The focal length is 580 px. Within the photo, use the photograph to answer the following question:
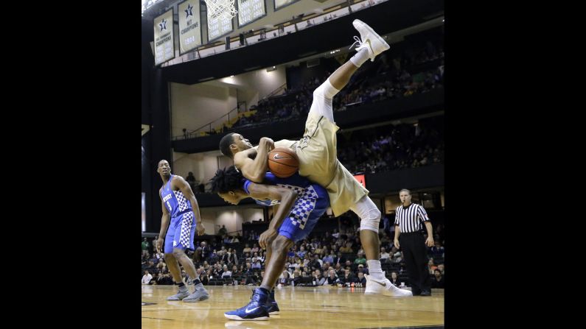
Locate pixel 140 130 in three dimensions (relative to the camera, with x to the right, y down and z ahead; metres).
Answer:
(-0.52, -0.12, 1.99)

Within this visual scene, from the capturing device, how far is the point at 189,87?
2611 centimetres

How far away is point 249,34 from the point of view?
70.8ft

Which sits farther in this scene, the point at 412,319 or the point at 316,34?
the point at 316,34

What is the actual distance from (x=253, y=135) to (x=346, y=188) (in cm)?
1836

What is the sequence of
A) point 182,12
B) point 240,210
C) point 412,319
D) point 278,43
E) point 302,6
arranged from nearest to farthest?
point 412,319
point 182,12
point 302,6
point 278,43
point 240,210

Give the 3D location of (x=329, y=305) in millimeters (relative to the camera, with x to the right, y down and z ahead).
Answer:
(349, 1367, 5625)

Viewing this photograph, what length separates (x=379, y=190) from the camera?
18.9 metres

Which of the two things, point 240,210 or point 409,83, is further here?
point 240,210

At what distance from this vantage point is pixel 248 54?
71.6ft

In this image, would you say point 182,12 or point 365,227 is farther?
point 182,12

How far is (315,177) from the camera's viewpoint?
3990 mm

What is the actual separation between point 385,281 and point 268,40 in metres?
17.1

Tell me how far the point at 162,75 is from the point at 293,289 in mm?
15559

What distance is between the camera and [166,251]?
6691 millimetres

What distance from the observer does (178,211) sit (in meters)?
6.79

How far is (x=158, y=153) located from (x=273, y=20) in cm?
862

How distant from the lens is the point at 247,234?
23.6 m

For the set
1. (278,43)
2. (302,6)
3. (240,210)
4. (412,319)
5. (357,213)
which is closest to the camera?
(412,319)

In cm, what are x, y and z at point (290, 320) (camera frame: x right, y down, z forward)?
(-2, 102, 382)

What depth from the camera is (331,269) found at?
13023 mm

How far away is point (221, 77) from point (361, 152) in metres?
7.09

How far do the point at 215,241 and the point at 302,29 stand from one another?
888cm
